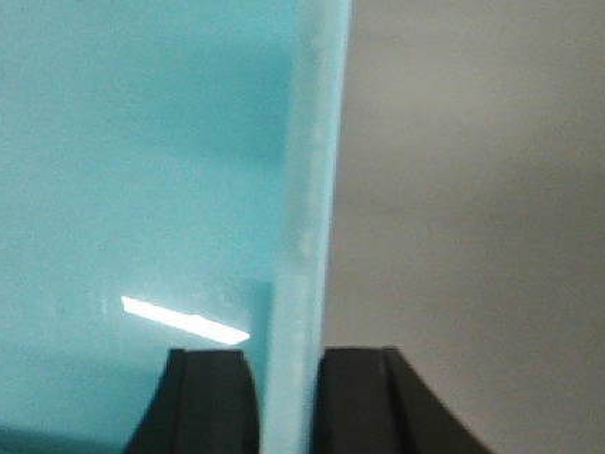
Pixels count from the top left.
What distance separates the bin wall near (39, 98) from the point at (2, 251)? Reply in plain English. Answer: The distance is about 1.8 in.
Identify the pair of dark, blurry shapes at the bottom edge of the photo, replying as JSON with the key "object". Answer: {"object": "gripper fingers"}
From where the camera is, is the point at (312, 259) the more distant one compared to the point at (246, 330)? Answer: No
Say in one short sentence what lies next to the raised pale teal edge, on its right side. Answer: A plain grey-brown surface lies to the right of the raised pale teal edge.
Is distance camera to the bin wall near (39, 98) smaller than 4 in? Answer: No
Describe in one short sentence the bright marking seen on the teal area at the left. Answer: There is a bright white, slanted streak on the teal area.
